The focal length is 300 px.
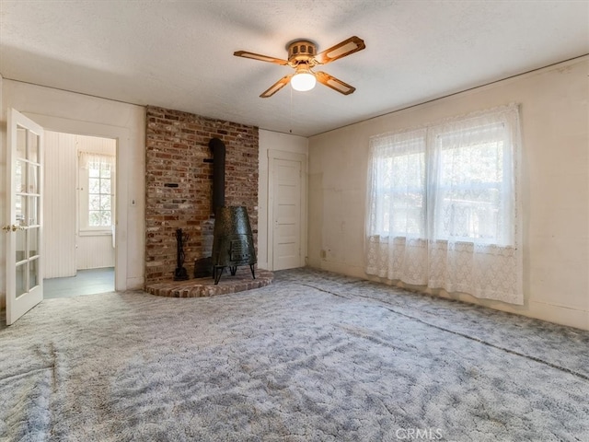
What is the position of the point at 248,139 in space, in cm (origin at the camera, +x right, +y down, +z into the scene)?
(-78, -140, 518)

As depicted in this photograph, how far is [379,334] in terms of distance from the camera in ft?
8.82

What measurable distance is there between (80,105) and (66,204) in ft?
7.13

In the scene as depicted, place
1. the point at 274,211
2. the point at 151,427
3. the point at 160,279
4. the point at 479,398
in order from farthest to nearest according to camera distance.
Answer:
the point at 274,211 → the point at 160,279 → the point at 479,398 → the point at 151,427

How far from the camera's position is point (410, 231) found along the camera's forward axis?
4180mm

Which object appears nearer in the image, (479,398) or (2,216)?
(479,398)

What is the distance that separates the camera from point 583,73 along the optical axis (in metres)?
2.84

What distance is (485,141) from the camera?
3.41m

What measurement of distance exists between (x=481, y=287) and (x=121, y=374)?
3.62 m

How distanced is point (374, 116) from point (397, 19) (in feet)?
7.96

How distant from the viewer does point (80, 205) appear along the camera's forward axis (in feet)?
18.7

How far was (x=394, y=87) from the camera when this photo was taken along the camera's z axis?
3.56 m

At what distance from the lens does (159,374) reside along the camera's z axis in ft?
6.49

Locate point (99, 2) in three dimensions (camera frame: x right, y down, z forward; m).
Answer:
(-1.37, -1.54, 2.12)

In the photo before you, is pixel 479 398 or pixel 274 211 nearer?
pixel 479 398

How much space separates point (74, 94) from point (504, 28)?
15.2 ft

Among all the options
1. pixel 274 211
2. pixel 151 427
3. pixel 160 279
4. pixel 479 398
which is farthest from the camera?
pixel 274 211

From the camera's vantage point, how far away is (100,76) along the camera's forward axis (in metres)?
3.31

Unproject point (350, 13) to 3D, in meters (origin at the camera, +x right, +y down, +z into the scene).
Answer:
(0.41, -1.53, 2.21)

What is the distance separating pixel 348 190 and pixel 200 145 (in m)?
2.53

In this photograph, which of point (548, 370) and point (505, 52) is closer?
point (548, 370)

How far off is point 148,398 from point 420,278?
348 centimetres

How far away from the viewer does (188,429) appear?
1.48 meters
